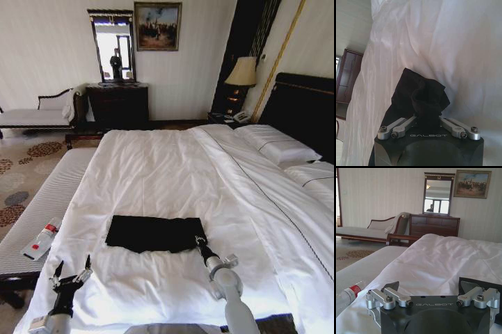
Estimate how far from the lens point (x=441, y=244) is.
It's roughly 1148 mm from the lens.
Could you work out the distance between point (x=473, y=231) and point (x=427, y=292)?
Best guess: 3426 mm.
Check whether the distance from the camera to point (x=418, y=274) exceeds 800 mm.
no
